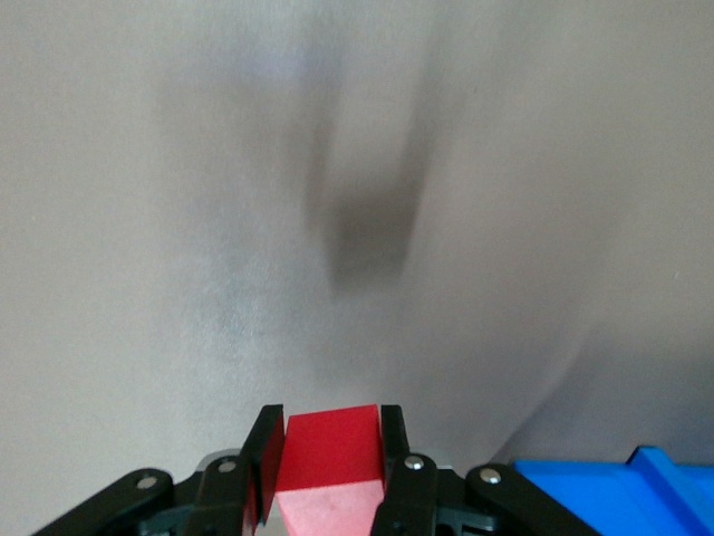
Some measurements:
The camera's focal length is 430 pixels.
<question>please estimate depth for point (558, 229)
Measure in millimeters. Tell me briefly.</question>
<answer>Point (558, 229) sits 227 millimeters from the camera.</answer>
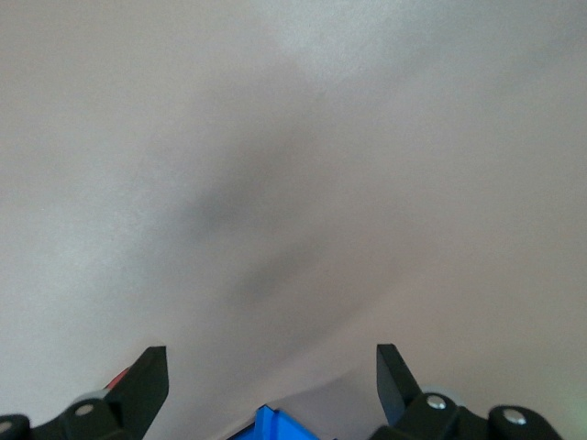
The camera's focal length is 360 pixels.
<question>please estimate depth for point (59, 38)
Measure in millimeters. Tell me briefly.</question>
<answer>Point (59, 38) sits 299 millimeters from the camera.</answer>
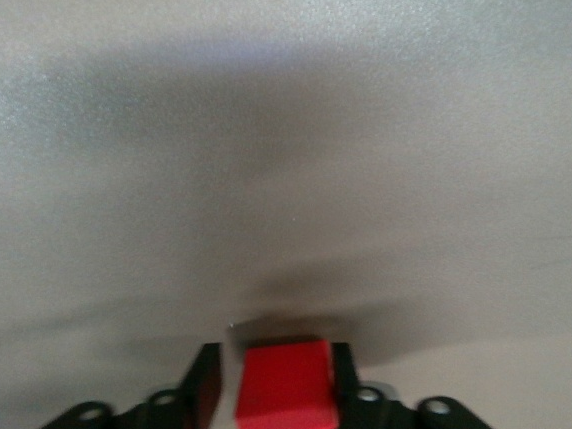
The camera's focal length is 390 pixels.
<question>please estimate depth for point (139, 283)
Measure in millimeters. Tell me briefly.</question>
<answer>Point (139, 283) sits 156 millimeters from the camera.</answer>
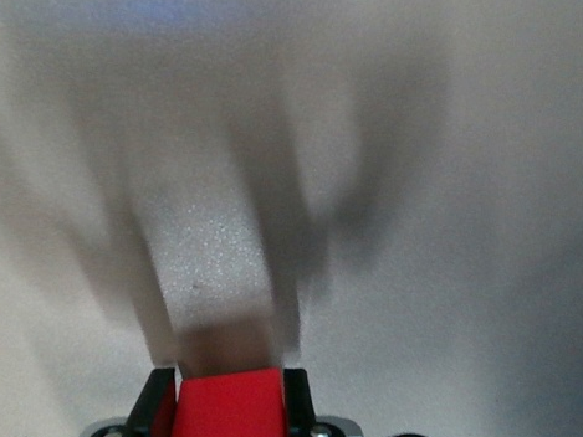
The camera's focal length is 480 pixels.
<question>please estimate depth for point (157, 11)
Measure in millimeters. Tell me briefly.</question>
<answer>Point (157, 11) sits 113 millimeters from the camera.</answer>
